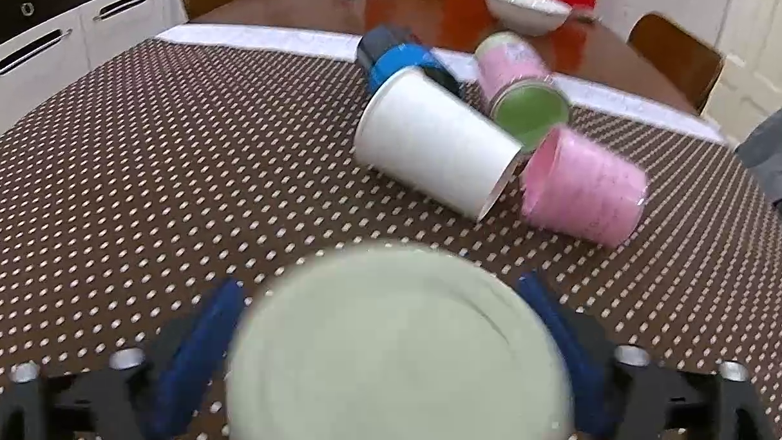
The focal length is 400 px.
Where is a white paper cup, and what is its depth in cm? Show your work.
Pixel: (417, 131)
Endpoints: (410, 185), (464, 103)
Span in the image = √((464 - 410)² + (185 - 103)²) = 98 px
Physical span ≈ 6.1 cm
Depth = focal length × physical span / span in the image = 400 × 6.1 / 98 = 24.9 cm
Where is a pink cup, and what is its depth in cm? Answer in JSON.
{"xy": [582, 189], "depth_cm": 21.0}
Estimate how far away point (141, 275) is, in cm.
18.9
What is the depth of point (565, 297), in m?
0.20
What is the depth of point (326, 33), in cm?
53.4
